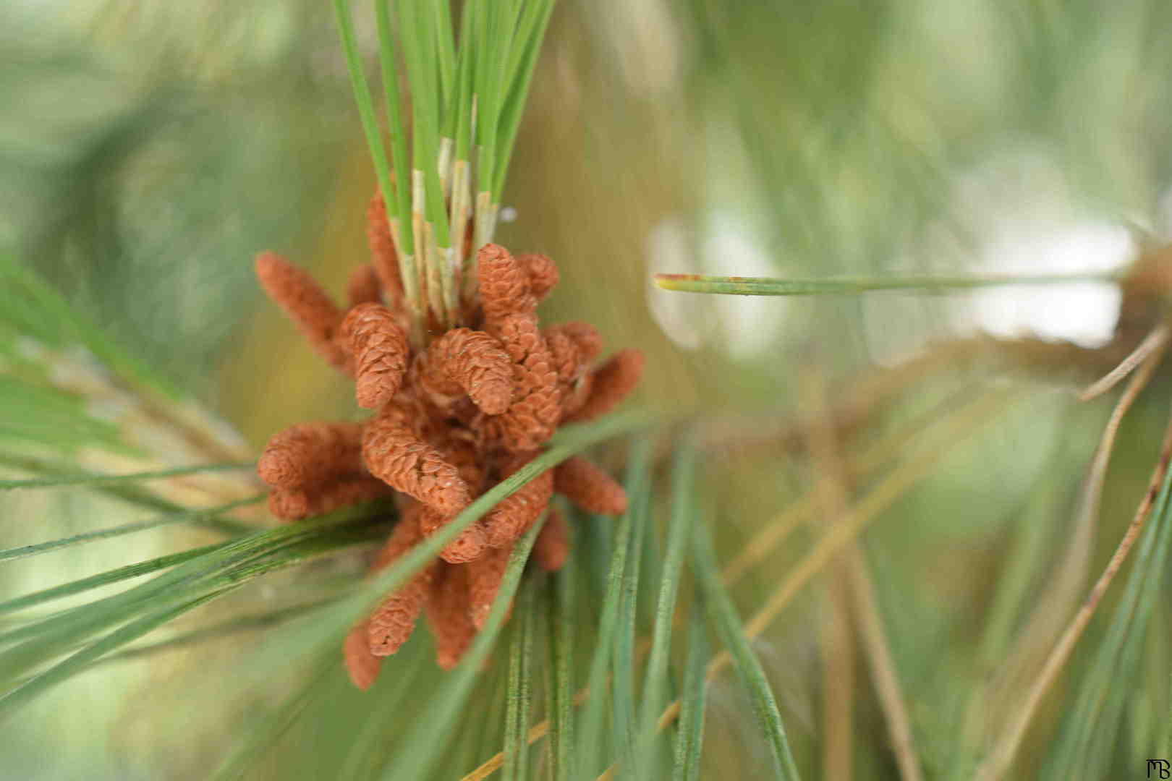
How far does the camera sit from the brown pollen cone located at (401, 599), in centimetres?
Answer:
Somewhere near 14.2 centimetres.
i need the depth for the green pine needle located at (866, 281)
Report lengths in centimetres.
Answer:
It's about 15.3 centimetres away.
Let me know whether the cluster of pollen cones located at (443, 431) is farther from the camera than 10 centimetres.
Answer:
Yes
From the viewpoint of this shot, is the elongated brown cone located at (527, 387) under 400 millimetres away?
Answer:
Yes
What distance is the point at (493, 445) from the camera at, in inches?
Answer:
About 6.3 inches from the camera.
